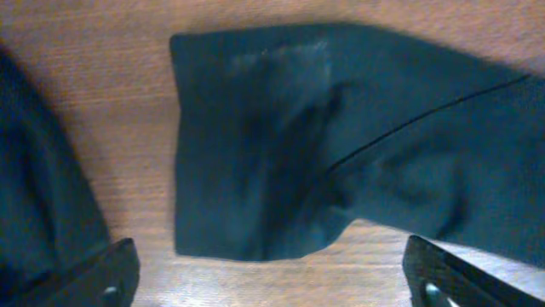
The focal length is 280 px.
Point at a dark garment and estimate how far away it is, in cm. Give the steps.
Pixel: (351, 123)
Edge pixels: (356, 217), (359, 26)
Span in pixels = sqrt((359 - 356)^2 + (217 - 26)^2) = 191 px
Real span: about 10.2 cm
Distance = focal length * real span / span in pixels = 280 * 10.2 / 191 = 15.0 cm
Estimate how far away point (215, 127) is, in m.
0.159
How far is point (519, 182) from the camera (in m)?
0.138
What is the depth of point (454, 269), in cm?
7.0
